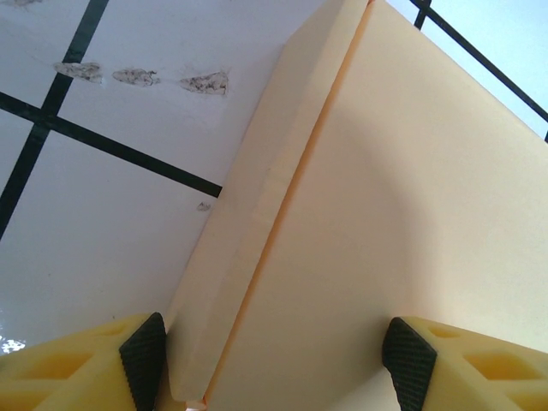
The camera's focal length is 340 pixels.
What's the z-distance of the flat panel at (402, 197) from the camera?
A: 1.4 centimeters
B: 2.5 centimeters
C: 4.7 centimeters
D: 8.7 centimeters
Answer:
D: 8.7 centimeters
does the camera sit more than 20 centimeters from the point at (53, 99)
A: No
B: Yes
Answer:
A: No
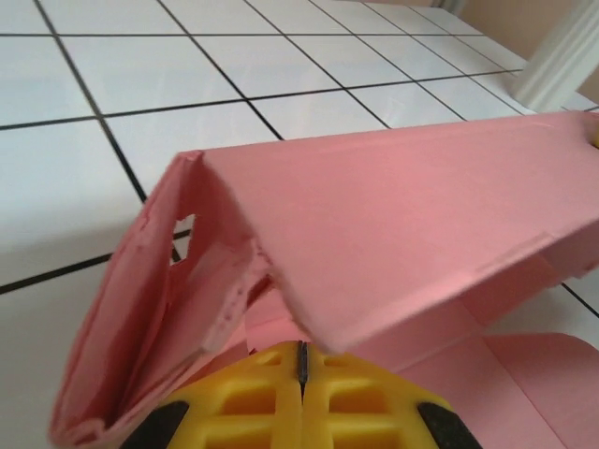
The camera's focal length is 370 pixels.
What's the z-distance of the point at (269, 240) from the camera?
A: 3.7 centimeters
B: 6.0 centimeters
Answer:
B: 6.0 centimeters
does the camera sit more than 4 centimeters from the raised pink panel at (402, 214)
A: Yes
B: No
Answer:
A: Yes
